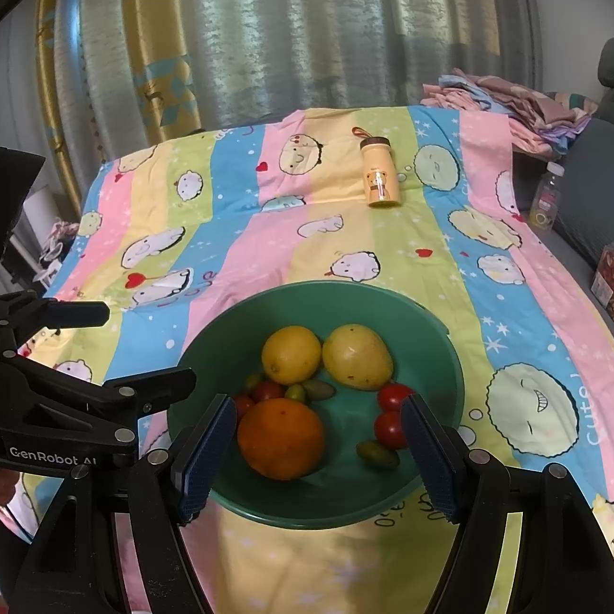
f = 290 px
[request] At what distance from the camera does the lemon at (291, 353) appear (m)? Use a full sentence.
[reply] The distance from the camera to the lemon at (291, 353) is 0.253 m.
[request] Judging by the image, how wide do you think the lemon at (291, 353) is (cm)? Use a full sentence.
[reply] Edge to edge, the lemon at (291, 353) spans 5.4 cm.
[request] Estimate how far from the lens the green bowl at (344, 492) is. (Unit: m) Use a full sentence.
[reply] The green bowl at (344, 492) lies at roughly 0.197 m from the camera.
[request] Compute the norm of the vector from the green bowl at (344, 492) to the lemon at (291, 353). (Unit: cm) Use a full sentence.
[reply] As the crow flies, the green bowl at (344, 492) to the lemon at (291, 353) is 12.5 cm.
